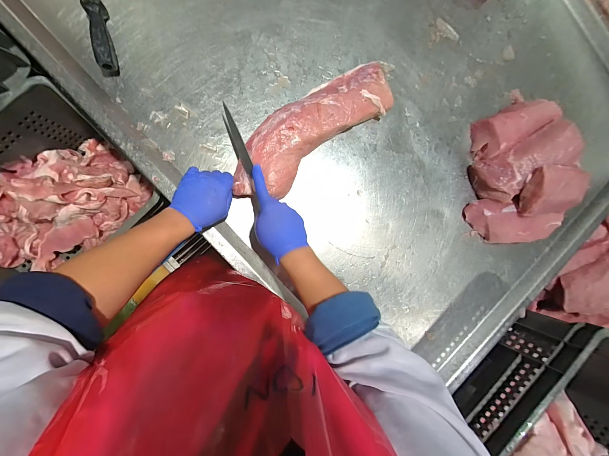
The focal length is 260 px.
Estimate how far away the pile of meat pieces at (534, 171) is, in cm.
60.0
